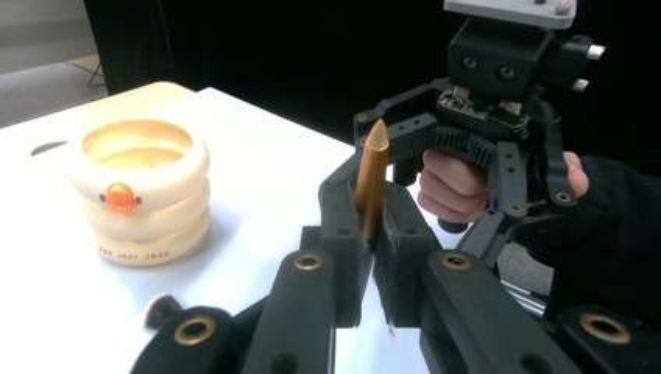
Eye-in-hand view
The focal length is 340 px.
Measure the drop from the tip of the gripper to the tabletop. 19 centimetres
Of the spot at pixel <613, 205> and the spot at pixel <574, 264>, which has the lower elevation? the spot at pixel <574, 264>
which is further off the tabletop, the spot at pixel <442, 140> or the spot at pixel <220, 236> the spot at pixel <442, 140>
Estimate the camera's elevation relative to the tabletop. 26 centimetres
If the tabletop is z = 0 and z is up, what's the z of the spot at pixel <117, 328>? 0 centimetres
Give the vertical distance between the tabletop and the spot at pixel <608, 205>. 14 centimetres
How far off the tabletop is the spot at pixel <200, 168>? 9 centimetres
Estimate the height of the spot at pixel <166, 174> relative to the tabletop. 10 centimetres
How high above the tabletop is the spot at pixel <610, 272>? 9 centimetres
